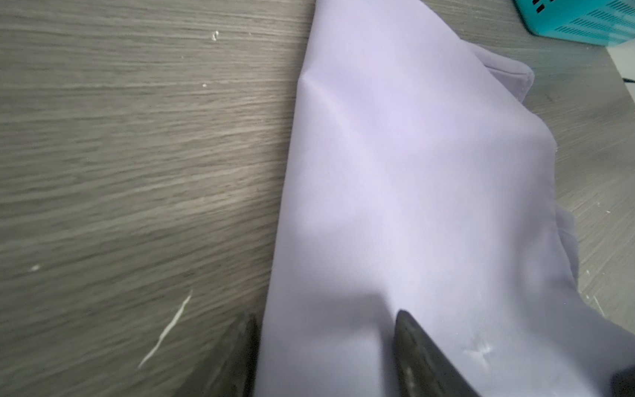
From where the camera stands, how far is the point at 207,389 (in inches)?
2.50

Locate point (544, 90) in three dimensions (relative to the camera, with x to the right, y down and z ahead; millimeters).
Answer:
(251, -111, 269)

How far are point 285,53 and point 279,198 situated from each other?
0.252ft

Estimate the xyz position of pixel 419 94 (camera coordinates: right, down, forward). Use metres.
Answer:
(0.058, -0.056, 0.139)

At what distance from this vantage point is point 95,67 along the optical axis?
9.8 centimetres

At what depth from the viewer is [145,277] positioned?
91mm

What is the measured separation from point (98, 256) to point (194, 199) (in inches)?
1.37

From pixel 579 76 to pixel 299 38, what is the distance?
0.418 meters

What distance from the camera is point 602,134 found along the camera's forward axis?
12.18 inches

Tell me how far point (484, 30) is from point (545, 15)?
0.097 m

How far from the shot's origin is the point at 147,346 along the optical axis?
0.087 metres

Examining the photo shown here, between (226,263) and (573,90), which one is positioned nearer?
(226,263)

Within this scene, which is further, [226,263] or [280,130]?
[280,130]

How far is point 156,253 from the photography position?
9.4cm

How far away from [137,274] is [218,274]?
27mm

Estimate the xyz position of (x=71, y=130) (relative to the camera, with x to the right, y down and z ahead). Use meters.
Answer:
(-0.090, -0.023, 0.091)

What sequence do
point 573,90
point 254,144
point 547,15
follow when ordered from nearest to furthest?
point 254,144 → point 547,15 → point 573,90

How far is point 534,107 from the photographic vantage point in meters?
0.246

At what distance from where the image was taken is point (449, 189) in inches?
5.18

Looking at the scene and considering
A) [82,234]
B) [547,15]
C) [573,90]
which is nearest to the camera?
[82,234]

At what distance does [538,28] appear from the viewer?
280 mm

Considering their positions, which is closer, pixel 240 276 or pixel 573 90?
pixel 240 276

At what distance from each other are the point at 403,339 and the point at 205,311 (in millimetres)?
72
